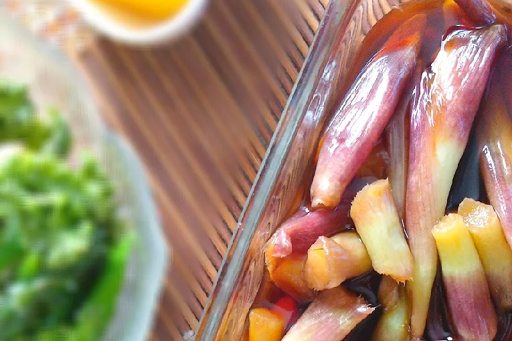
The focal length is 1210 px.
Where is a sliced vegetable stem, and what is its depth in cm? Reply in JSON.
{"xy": [443, 144], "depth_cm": 26.3}
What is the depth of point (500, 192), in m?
0.265
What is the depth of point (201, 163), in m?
0.356
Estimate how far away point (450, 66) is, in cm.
26.6
